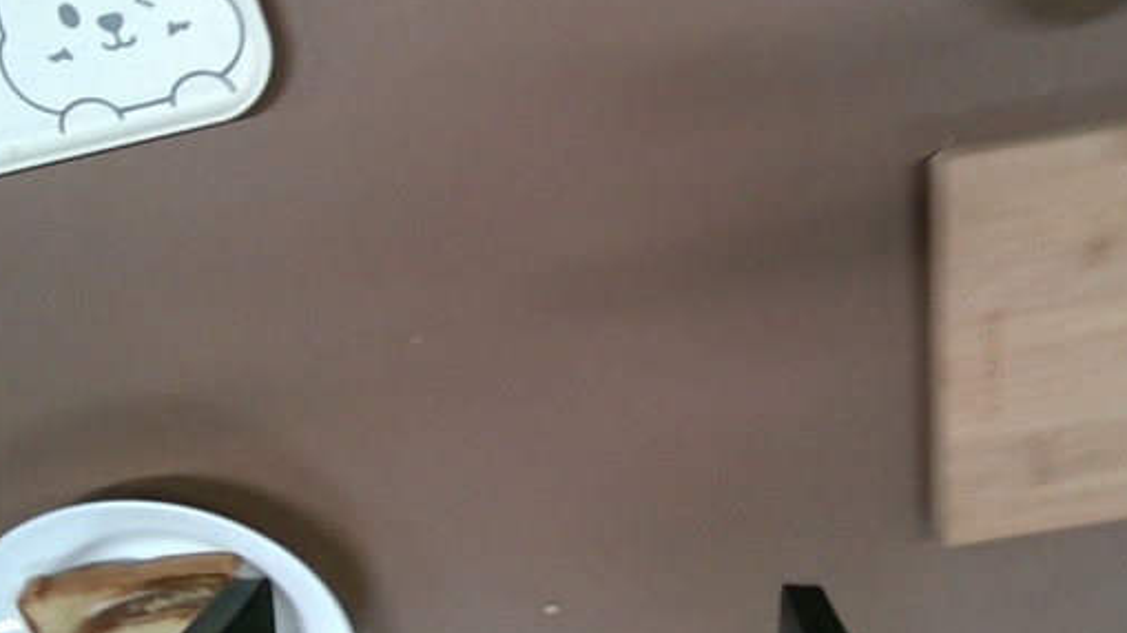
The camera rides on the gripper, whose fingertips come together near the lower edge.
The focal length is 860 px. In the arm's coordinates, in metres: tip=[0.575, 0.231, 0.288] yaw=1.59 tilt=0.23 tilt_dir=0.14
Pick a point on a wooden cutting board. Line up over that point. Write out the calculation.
Wooden cutting board: pixel (1114, 262)
Spot straight below the gripper: (549, 216)
Error right in the image ~ 0.296 m
Error up in the image ~ -0.025 m
Image right, in the arm's axes = (cos(yaw), sin(yaw)) = (cos(1.59), sin(1.59)) = (-0.019, 1.000)
Image up, in the arm's axes = (-sin(yaw), cos(yaw)) = (-1.000, -0.019)
Move = error right * image right + error up * image up = 0.296 * (-0.019, 1.000) + (-0.025) * (-1.000, -0.019) = (0.019, 0.296) m
New position = tip + move = (0.575, 0.231) + (0.019, 0.296) = (0.594, 0.527) m
Length of the move = sqrt(0.019**2 + 0.296**2) = 0.297 m
Lined up before the move (within 0.02 m)? 0.297 >= 0.02, so no
